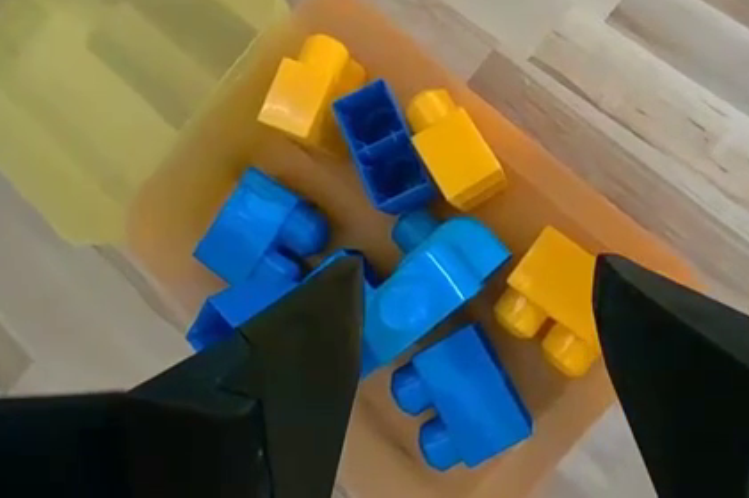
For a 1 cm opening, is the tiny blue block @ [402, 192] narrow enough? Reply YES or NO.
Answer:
NO
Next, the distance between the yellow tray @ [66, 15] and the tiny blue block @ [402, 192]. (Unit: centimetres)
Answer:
31.2 cm
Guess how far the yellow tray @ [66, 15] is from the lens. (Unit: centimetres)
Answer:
42.9 cm
